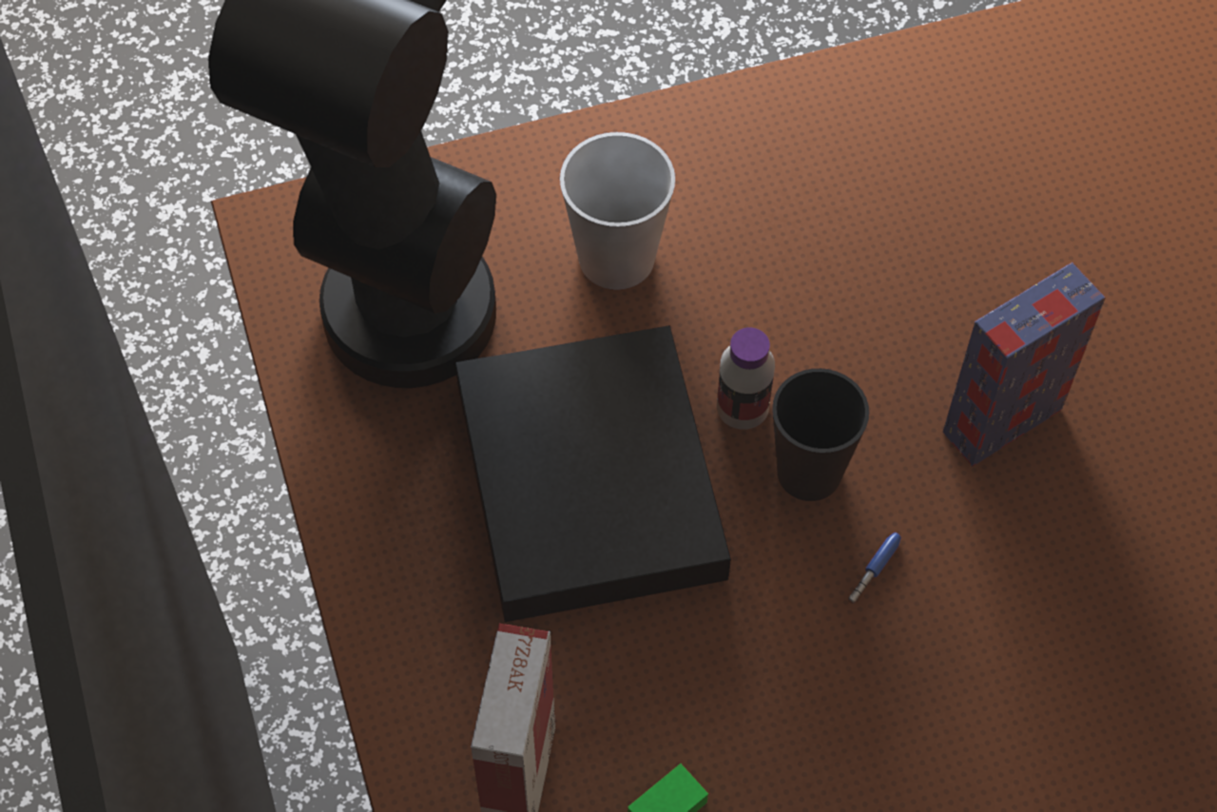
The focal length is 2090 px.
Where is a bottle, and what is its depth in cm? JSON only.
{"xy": [745, 379], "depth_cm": 161.1}
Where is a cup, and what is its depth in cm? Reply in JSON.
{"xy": [817, 423], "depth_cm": 163.7}
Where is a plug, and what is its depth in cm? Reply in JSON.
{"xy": [876, 565], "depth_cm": 160.3}
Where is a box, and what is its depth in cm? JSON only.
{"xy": [514, 722], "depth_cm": 136.0}
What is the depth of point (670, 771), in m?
1.511
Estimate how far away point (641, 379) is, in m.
1.651
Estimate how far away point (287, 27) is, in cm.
132.3
